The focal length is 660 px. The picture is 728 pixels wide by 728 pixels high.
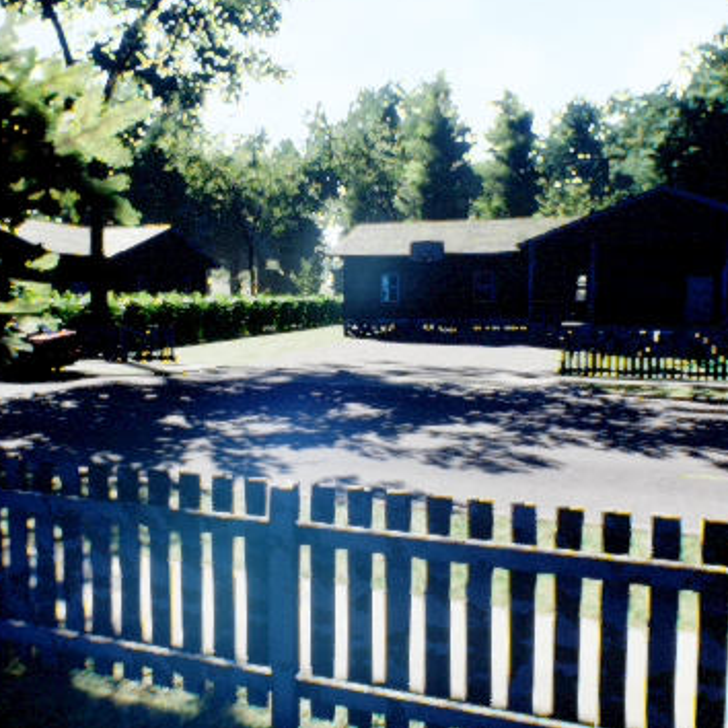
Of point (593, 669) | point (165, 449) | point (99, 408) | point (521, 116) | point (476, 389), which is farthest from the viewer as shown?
point (521, 116)

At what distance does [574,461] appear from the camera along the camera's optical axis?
9126mm

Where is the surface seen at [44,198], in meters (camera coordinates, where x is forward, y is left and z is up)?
(4.38, 2.20, 1.14)

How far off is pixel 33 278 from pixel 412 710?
140 inches

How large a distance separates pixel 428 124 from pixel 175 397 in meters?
57.5

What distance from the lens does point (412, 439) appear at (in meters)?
10.5

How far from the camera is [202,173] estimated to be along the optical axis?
76123 millimetres

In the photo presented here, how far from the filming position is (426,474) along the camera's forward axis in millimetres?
8457

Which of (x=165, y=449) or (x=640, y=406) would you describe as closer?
(x=165, y=449)

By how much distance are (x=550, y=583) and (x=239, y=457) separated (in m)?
5.24

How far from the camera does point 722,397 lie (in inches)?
562

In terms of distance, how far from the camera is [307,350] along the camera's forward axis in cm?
2776

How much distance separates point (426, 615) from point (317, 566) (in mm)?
583

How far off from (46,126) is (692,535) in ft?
20.2

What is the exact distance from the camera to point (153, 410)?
12912 millimetres

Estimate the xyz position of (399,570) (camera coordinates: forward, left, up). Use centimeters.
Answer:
(324, -17, -100)

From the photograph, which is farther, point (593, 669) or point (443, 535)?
point (593, 669)

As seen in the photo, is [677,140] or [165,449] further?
[677,140]

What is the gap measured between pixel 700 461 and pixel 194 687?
7.82 meters

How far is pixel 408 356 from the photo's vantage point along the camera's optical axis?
2493 centimetres

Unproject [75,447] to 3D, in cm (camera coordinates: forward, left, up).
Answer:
(976, 438, -125)

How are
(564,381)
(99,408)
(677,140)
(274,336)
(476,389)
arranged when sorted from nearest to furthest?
1. (99,408)
2. (476,389)
3. (564,381)
4. (274,336)
5. (677,140)

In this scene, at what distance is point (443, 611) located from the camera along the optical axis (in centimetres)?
321
